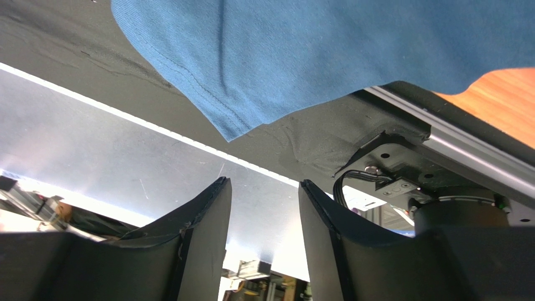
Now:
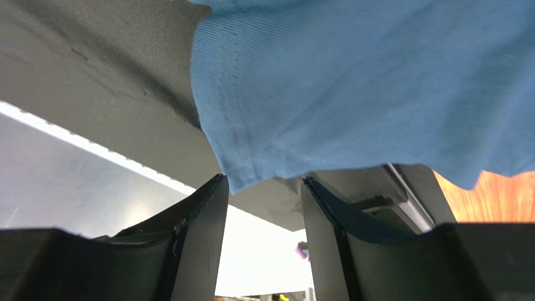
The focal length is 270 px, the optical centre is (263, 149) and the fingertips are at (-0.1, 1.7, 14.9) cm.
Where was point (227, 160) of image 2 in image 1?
[207, 109]
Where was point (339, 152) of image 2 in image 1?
[296, 86]
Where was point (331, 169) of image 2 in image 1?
[305, 108]
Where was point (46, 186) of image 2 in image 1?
[138, 157]
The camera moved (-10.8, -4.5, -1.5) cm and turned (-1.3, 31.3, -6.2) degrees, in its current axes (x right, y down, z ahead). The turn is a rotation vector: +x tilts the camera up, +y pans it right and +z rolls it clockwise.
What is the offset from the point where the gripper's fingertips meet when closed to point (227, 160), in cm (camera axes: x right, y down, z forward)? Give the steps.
Same point in image 1: (207, 109)
Lens distortion: small
Without the rotation = (207, 109) rotated by (1.3, -31.3, 6.2) degrees = (18, 70)
Disparity in x = 18 - 227 = -209 px
Pixels from centre = 18 - 263 = -245 px
Depth = (focal length × move right - pixels from centre × move ahead) / disparity = (270 × (-10.8) - (-245) × (-1.5)) / (-209) = (-2916 - 367.5) / (-209) = -3283.5 / (-209) = 15.7 cm
Right of the camera = (x - centre x) × depth / focal length = (227 - 263) × 15.7 / 270 = -2.1 cm
Down from the camera = (y - centre y) × depth / focal length = (160 - 149) × 15.7 / 270 = 0.6 cm
Offset = (right, down, depth) - fingertips = (-2.1, 0.6, 15.7) - (-0.1, 1.7, 14.9) = (-2.0, -1.1, 0.8) cm
Between the fingers? maybe
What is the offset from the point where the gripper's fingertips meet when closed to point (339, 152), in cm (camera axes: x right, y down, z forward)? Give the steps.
Same point in image 1: (296, 86)
Lens distortion: small
Without the rotation = (296, 86) rotated by (1.3, -31.3, 6.2) degrees = (149, 70)
Disparity in x = 149 - 339 = -190 px
Pixels from centre = 149 - 263 = -114 px
Depth = (focal length × move right - pixels from centre × move ahead) / disparity = (270 × (-10.8) - (-114) × (-1.5)) / (-190) = (-2916 - 171) / (-190) = -3087 / (-190) = 16.2 cm
Right of the camera = (x - centre x) × depth / focal length = (339 - 263) × 16.2 / 270 = 4.6 cm
Down from the camera = (y - centre y) × depth / focal length = (152 - 149) × 16.2 / 270 = 0.2 cm
Offset = (right, down, depth) - fingertips = (4.6, 0.2, 16.2) - (-0.1, 1.7, 14.9) = (4.7, -1.5, 1.3) cm
Between the fingers? no
